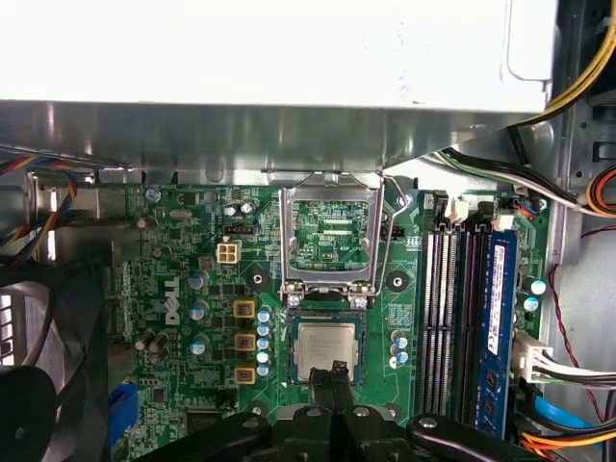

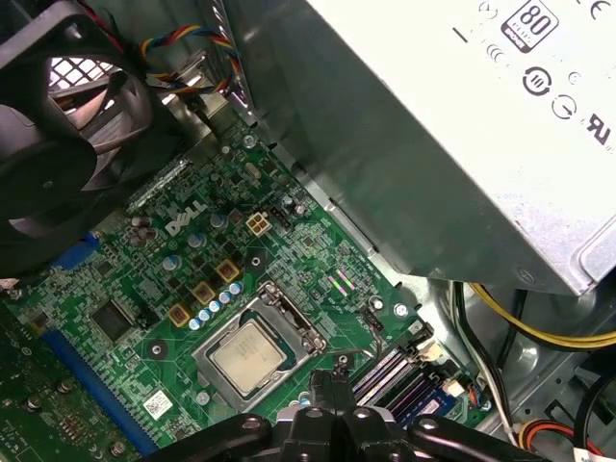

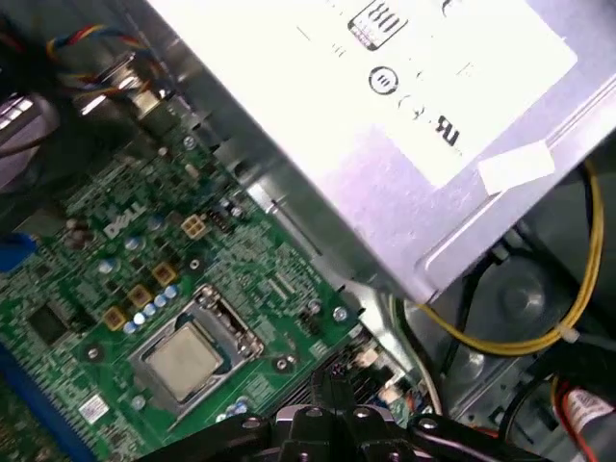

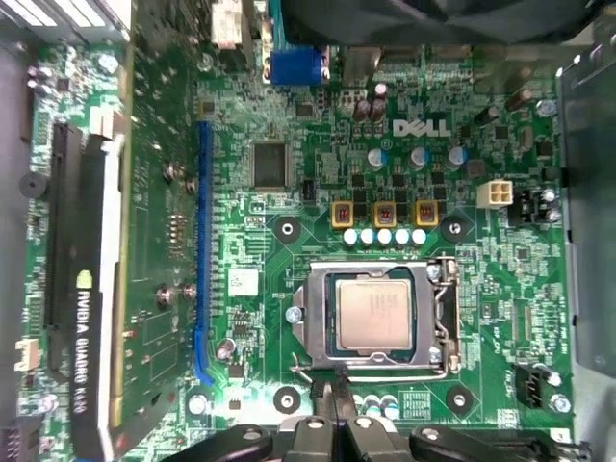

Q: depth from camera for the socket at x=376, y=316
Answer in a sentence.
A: That's 16.3 centimetres.
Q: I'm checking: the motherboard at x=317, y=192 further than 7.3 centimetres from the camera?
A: yes
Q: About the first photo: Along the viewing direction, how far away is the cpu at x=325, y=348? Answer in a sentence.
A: The cpu at x=325, y=348 sits about 20.1 centimetres away.
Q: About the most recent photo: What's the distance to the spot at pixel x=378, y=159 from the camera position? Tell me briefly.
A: Looks like 16.5 centimetres.
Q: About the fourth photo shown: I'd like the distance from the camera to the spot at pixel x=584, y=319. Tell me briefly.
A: 16.9 centimetres, roughly.
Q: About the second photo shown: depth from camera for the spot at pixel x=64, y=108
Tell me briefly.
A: Around 13.8 centimetres.
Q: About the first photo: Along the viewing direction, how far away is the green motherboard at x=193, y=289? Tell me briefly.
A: Looks like 20.5 centimetres.
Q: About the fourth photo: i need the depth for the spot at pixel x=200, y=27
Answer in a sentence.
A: The depth is 16.3 centimetres.
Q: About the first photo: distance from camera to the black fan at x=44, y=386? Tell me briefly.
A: Somewhere near 12.1 centimetres.
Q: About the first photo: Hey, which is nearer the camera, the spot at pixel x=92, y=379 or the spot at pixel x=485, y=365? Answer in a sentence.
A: That would be the spot at pixel x=92, y=379.
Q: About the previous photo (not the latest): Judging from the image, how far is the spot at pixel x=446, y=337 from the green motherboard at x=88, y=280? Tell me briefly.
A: 21.3 centimetres or so.
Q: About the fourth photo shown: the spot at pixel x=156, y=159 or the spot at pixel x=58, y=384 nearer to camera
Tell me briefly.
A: The spot at pixel x=156, y=159, it seems.
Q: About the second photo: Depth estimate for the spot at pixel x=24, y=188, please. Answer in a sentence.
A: The spot at pixel x=24, y=188 sits about 11.8 centimetres away.
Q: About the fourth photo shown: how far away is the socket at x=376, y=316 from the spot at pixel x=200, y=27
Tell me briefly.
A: roughly 14.6 centimetres
